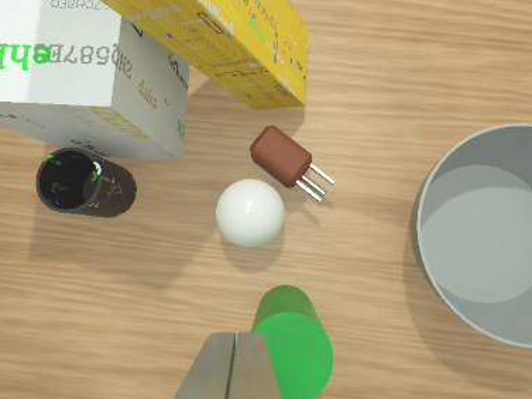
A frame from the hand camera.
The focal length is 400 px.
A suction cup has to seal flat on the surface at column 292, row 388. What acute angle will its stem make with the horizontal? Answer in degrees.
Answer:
90
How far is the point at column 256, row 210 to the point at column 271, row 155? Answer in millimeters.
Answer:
33
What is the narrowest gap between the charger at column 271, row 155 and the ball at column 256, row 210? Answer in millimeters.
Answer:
6
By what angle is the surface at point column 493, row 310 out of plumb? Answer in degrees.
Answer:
19
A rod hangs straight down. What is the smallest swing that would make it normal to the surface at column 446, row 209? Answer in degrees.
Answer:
0
